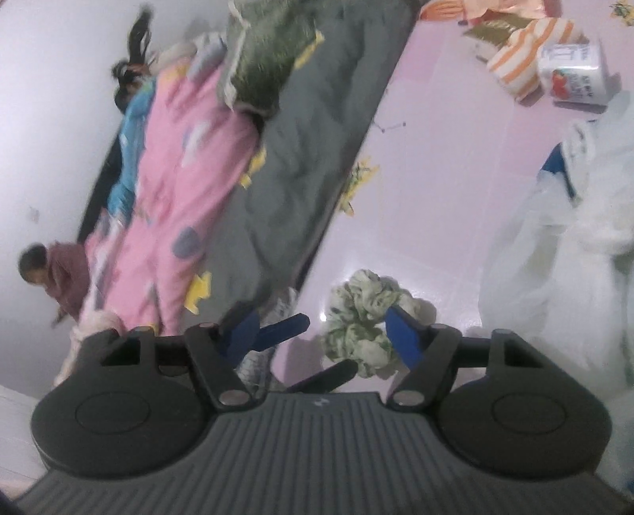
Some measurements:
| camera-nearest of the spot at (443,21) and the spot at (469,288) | The spot at (469,288). |
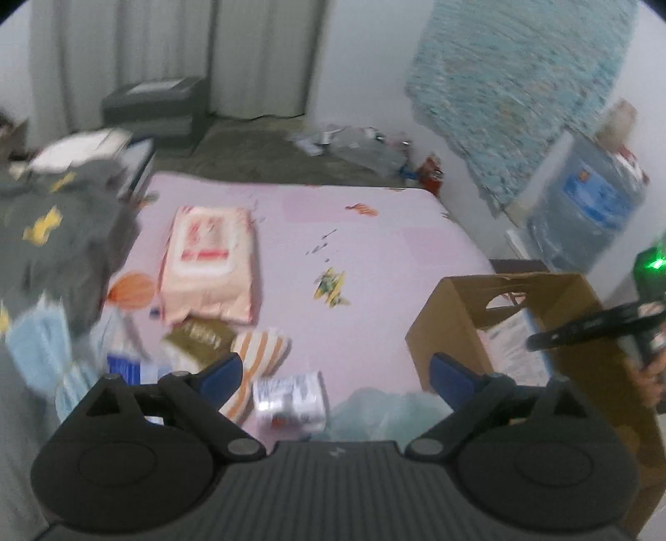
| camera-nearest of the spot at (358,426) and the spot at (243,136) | The spot at (358,426). |
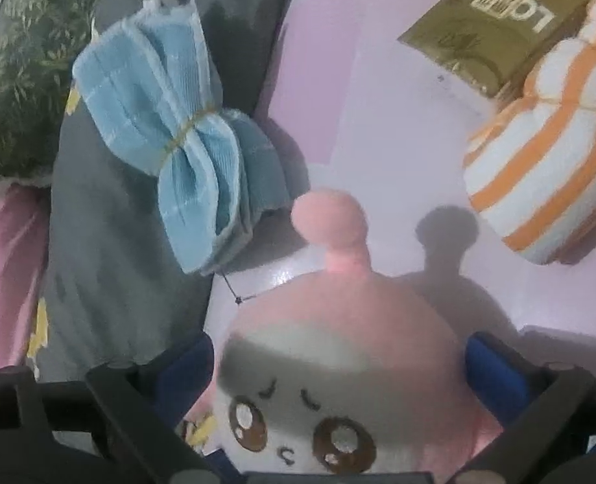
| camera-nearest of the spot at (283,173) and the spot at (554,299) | The spot at (554,299). |
